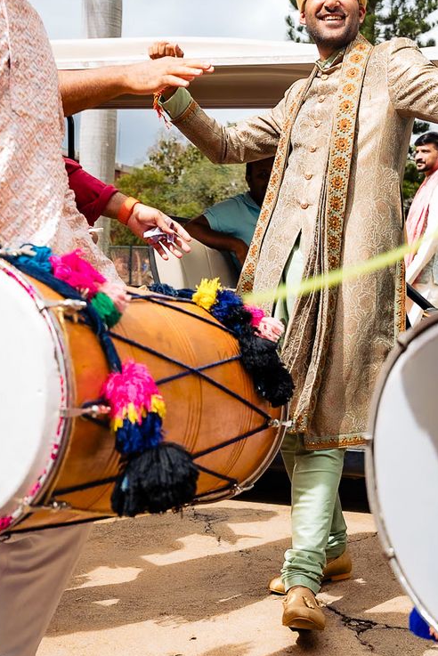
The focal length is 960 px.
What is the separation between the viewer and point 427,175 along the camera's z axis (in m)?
7.03

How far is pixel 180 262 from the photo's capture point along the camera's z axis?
5442mm

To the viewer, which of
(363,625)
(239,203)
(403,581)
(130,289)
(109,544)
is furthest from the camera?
(239,203)

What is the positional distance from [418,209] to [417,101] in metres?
2.97

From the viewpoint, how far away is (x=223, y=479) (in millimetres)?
1940

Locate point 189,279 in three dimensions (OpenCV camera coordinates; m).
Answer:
(-0.16, -0.27, 5.43)

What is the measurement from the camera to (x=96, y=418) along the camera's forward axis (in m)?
1.56

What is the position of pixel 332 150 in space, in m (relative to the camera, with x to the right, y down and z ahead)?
(0.36, -0.56, 3.05)

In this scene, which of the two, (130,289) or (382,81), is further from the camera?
(382,81)

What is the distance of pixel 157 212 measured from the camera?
2.37 metres

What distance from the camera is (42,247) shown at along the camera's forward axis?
5.52ft

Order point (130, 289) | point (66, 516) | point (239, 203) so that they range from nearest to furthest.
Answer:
point (66, 516) → point (130, 289) → point (239, 203)

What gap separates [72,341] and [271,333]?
2.10 ft

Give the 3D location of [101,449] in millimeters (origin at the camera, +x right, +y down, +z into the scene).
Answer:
(-193, 200, 1589)

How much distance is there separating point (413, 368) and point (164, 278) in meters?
4.46

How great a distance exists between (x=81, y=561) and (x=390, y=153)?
191 cm

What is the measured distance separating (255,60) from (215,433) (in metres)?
3.54

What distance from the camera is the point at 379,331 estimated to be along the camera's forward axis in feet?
10.1

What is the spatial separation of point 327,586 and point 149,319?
1.93 m

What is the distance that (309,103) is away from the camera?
3204 mm

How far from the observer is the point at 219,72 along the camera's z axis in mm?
5253

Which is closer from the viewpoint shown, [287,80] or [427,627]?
[427,627]

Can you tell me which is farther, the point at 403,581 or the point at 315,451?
the point at 315,451
